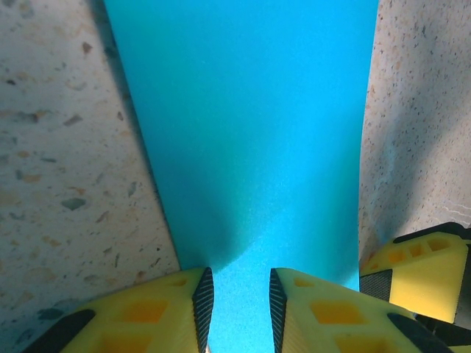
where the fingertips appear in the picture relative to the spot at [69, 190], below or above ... below
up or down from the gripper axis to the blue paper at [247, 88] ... up
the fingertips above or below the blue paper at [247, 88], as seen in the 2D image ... below
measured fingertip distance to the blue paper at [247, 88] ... 0.060 meters
